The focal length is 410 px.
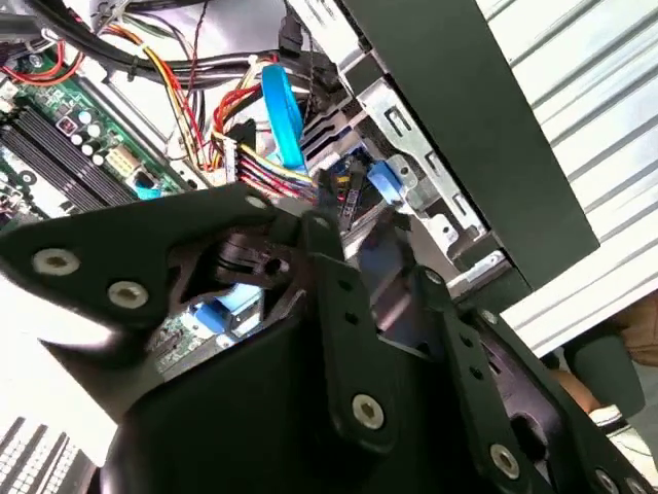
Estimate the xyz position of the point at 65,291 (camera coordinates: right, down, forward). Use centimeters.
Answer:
(-4.0, 0.7, 6.2)

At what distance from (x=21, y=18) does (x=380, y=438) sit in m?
0.29

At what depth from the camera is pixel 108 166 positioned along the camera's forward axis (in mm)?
301

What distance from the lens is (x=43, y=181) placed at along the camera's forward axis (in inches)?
12.12

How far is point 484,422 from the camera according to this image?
0.07m

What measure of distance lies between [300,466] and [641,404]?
0.82m

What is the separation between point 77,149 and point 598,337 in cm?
71.0

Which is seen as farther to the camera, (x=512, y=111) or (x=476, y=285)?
(x=476, y=285)

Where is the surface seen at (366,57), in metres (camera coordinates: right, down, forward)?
(0.014, -0.067, 0.145)

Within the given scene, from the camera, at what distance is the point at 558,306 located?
0.43 meters

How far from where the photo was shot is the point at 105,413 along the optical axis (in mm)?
61

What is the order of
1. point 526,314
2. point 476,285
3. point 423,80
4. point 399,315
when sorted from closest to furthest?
1. point 399,315
2. point 423,80
3. point 476,285
4. point 526,314

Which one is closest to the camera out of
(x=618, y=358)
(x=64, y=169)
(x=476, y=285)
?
(x=476, y=285)

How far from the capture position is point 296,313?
0.09 meters

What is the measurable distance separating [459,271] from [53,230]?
16.7 cm

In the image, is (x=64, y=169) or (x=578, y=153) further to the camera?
(x=578, y=153)

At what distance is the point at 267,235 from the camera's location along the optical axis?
4.21 inches

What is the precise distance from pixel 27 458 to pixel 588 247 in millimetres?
448

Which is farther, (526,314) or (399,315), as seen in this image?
(526,314)

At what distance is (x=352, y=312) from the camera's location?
84 millimetres

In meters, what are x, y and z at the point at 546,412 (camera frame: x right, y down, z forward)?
(0.051, 0.039, 0.093)

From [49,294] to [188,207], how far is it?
0.04 metres

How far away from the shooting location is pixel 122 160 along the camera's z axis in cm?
29.6
